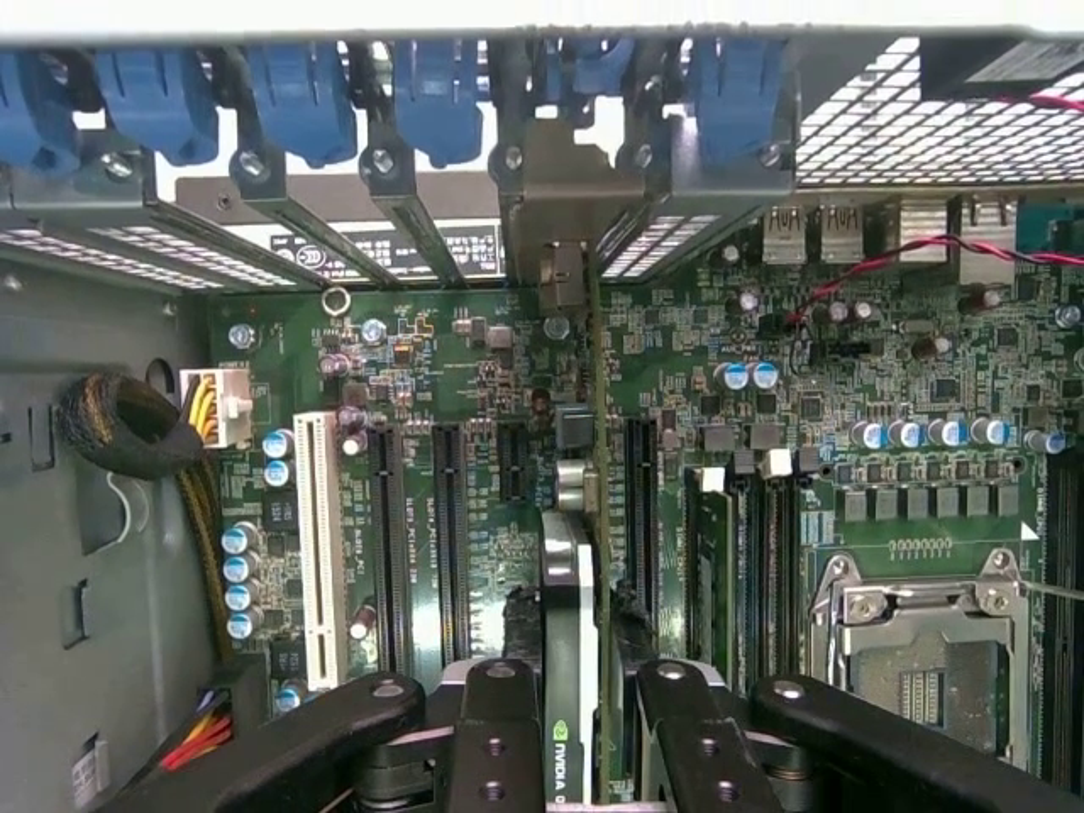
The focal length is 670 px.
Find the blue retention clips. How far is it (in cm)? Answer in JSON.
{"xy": [305, 94], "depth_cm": 9.0}
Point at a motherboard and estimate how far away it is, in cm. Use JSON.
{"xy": [947, 388], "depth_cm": 22.0}
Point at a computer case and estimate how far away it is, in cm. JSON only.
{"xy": [102, 510], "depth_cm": 16.7}
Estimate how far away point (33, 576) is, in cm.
14.3
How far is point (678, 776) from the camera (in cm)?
7.9
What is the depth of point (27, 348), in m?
0.142
